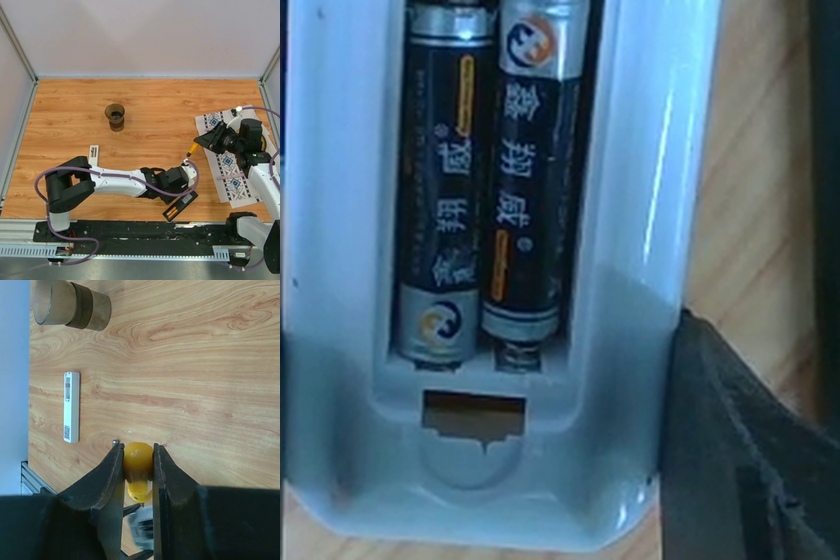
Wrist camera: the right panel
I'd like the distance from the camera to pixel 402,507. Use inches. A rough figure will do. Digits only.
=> 5
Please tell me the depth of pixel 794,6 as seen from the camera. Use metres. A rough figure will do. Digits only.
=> 0.14
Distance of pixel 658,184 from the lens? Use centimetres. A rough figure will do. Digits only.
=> 13
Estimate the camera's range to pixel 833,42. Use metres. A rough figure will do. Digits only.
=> 0.13
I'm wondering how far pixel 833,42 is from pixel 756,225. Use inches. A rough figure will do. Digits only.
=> 1
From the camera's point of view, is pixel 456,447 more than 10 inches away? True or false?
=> False.
